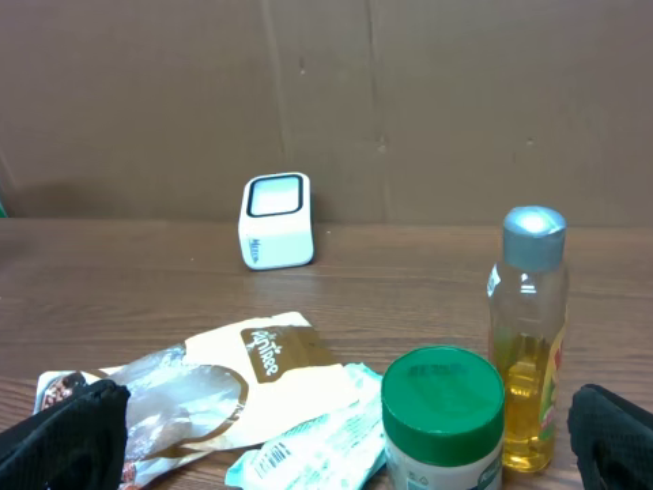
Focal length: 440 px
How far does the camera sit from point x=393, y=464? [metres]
approximately 0.234 metres
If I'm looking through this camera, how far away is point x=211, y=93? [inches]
approximately 26.0 inches
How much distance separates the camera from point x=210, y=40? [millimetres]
approximately 623 millimetres
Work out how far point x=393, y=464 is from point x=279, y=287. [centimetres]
approximately 31.0 centimetres
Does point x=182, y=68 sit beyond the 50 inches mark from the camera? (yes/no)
no
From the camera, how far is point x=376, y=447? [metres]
approximately 0.271 metres
